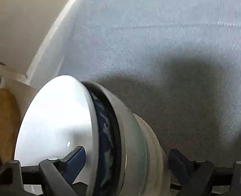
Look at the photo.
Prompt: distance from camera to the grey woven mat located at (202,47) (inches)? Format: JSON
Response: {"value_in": 8.0}

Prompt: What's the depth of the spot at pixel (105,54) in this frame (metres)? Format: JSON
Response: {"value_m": 0.273}

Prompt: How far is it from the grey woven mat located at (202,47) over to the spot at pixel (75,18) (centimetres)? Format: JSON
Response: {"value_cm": 22.8}

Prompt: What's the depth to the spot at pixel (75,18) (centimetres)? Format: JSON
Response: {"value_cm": 31.0}

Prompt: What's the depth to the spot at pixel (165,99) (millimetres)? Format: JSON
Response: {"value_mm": 206}

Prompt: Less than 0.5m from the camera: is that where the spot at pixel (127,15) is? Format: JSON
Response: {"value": true}

